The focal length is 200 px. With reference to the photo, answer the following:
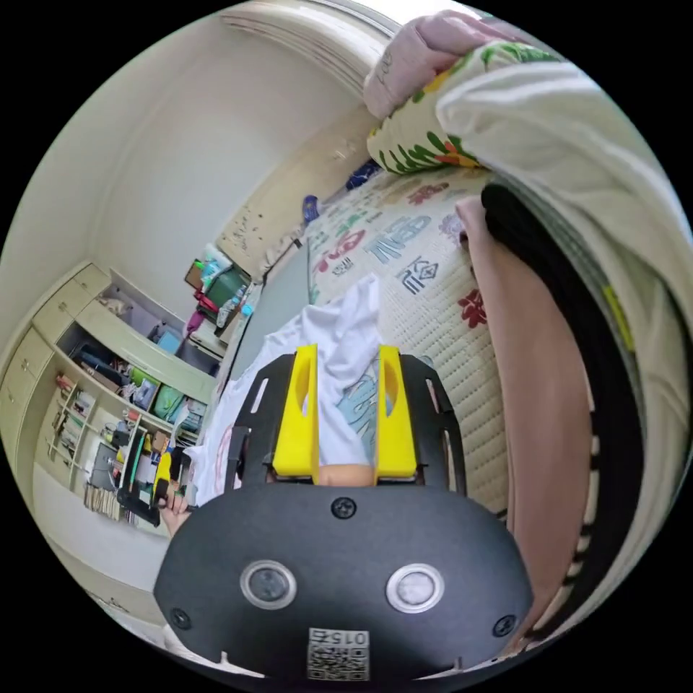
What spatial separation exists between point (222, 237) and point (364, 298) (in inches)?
113.58

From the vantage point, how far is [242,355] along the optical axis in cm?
90.1

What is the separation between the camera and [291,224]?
7.115 feet

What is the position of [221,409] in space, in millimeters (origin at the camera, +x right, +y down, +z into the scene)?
(-516, 233, 712)

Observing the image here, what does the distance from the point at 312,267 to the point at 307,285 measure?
19.4 cm

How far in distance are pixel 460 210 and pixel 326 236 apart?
3.393ft

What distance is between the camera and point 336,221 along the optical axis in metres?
1.145

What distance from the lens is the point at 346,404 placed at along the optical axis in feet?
1.026

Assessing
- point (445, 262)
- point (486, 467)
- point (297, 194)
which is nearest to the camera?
point (486, 467)

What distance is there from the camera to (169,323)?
113.53 inches

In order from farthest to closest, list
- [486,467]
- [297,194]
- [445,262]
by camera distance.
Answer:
[297,194], [445,262], [486,467]

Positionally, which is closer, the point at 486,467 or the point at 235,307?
the point at 486,467

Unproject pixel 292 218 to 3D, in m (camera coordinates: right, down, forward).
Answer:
(-0.686, -1.623, 2.122)

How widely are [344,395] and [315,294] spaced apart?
0.423 m

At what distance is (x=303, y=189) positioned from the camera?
1926mm

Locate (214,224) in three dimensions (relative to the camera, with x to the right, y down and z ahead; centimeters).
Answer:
(-182.2, -171.1, 207.9)

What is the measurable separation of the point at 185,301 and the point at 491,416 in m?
3.883

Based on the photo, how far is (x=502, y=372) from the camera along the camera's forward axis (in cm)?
16.4

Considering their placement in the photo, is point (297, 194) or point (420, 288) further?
point (297, 194)

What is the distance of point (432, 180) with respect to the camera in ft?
1.933

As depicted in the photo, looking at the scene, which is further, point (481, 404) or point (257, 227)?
point (257, 227)

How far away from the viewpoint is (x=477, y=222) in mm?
197

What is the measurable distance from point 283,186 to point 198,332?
2.238 meters
